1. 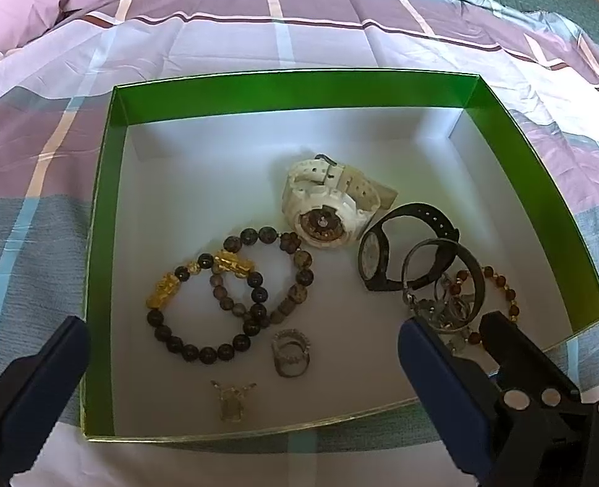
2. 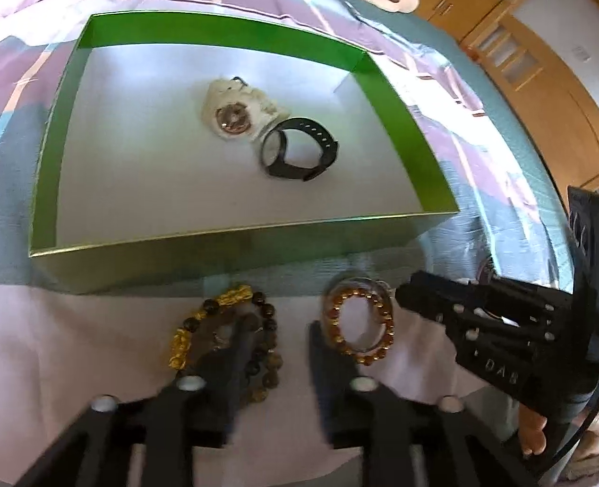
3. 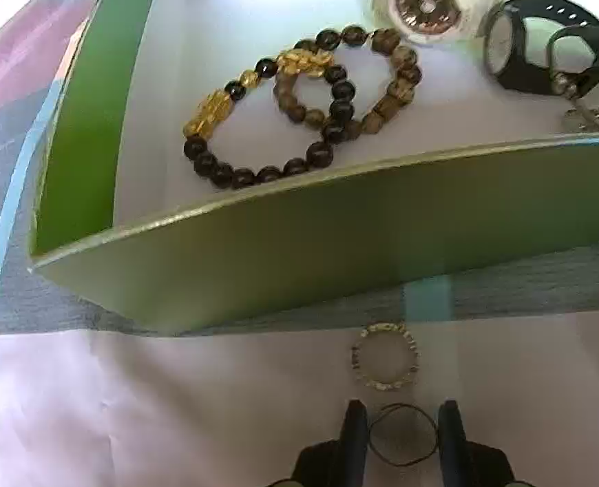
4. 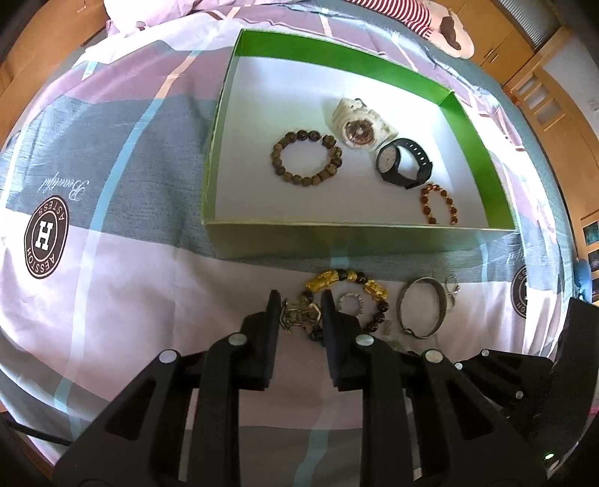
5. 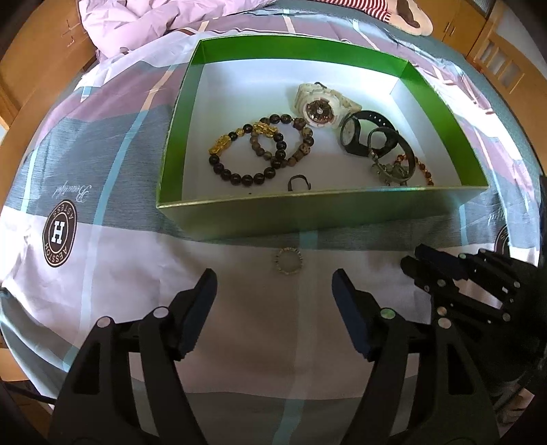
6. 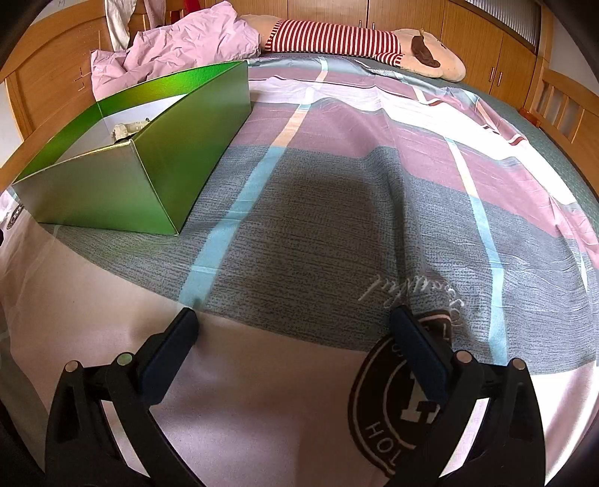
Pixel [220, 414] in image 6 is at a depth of 8 centimetres.
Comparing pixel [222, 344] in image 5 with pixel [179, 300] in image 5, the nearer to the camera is pixel [179, 300] in image 5.
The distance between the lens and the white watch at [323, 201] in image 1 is 22 centimetres.
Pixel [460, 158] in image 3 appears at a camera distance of 7 centimetres.
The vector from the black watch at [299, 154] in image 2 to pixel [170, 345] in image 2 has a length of 19 centimetres.
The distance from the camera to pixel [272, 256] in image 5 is 16 centimetres.
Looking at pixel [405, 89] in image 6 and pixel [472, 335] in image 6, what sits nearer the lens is pixel [472, 335] in image 6.
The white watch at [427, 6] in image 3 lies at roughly 16 centimetres from the camera.
